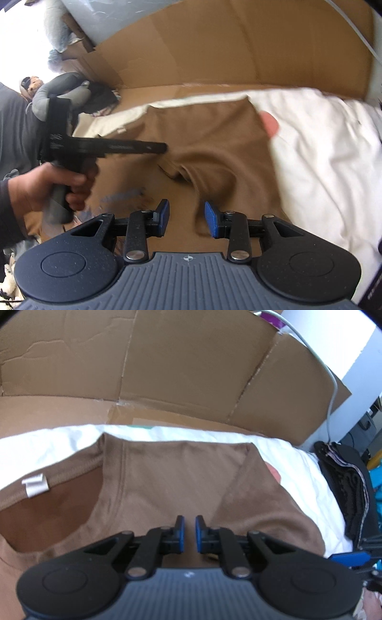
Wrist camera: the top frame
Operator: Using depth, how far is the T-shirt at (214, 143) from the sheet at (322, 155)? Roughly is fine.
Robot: Around 15 cm.
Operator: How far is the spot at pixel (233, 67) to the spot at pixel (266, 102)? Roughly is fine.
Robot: Around 12 cm.
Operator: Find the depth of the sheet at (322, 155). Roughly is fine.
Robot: Around 17 cm.
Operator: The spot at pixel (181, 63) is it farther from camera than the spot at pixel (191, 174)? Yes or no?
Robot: Yes.
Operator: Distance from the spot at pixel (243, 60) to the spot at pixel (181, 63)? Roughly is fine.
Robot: Around 16 cm.
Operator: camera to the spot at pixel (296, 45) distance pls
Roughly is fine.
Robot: Around 20 cm.
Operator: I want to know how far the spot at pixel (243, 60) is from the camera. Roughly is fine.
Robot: Around 30 cm.
